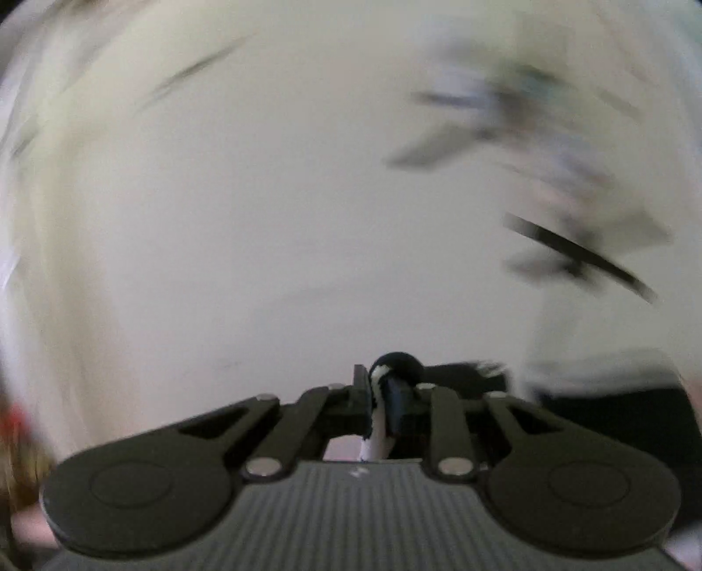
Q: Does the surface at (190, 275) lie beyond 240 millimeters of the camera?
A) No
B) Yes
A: B
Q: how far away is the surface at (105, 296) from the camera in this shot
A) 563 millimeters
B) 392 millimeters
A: A
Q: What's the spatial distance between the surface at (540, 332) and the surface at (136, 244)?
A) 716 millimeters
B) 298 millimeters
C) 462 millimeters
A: A
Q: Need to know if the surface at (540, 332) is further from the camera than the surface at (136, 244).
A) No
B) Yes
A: A
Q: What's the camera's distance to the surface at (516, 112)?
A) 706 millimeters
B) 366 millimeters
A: B
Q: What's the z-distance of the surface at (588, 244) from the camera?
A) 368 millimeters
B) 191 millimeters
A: A
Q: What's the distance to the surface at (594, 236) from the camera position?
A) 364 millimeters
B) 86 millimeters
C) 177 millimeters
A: A
